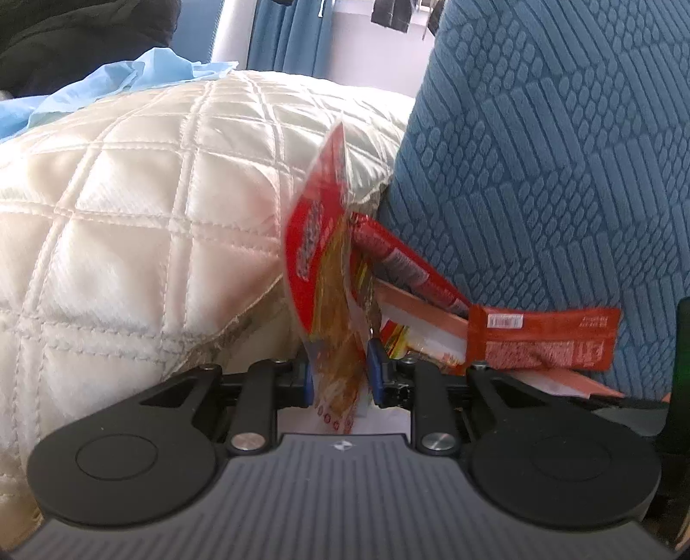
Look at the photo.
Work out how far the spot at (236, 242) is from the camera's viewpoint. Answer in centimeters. Approximately 13 cm
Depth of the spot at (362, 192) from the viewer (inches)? Approximately 8 in
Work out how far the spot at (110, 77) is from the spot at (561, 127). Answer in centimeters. Approximately 50 cm
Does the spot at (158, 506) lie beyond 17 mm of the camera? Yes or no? Yes
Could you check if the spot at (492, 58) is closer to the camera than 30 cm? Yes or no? Yes
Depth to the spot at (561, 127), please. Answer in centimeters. Approximately 18 cm
